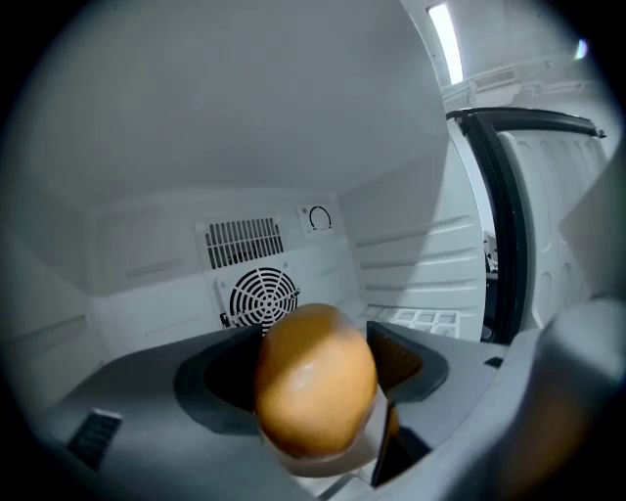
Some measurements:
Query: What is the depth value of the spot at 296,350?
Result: 7.7 centimetres
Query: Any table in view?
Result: No
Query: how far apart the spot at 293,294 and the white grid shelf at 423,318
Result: 18.4 centimetres
